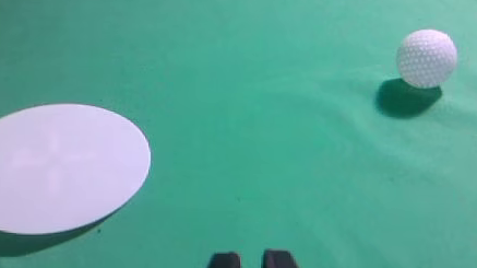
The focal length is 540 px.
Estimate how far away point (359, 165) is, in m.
0.328
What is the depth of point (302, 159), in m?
0.337
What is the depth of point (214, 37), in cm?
46.6
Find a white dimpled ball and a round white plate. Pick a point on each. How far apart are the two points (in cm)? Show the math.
White dimpled ball: at (426, 57), depth ≈ 35.6 cm
Round white plate: at (52, 169), depth ≈ 33.9 cm
Offset in the image plane ≈ 25.1 cm
Depth offset = 35.6 - 33.9 = 1.7 cm
Total distance = √(offset in the image plane² + depth offset²) = √(25.1² + 1.7²) = 25.2 cm
